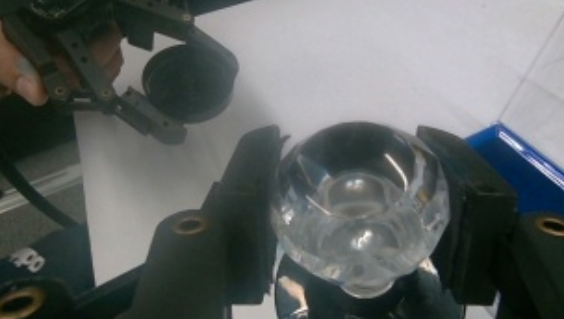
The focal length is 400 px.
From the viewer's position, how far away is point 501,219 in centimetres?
7.2

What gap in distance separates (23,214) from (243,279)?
1.350 meters

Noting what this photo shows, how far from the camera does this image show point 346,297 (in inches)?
3.53

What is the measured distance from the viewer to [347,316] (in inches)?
3.56

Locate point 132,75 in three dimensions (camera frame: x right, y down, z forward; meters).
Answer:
(-0.141, -0.081, 0.393)

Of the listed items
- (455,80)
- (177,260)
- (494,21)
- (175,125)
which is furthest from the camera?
(494,21)

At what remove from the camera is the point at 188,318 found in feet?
0.175

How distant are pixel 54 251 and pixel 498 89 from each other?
0.369m

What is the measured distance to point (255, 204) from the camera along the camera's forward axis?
76 mm

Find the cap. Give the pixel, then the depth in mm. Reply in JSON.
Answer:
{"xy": [192, 82], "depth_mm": 253}

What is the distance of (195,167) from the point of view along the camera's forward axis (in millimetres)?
299

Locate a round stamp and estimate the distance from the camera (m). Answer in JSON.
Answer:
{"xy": [358, 204], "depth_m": 0.078}

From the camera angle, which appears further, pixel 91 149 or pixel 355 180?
pixel 91 149

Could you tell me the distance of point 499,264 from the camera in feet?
0.237

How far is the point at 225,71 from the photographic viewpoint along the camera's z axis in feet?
0.840

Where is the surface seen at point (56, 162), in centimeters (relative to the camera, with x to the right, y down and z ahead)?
(-68.8, 0.7, 129.3)

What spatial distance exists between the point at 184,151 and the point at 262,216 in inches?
9.57

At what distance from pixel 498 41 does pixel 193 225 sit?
378mm

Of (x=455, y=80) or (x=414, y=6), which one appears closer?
(x=455, y=80)
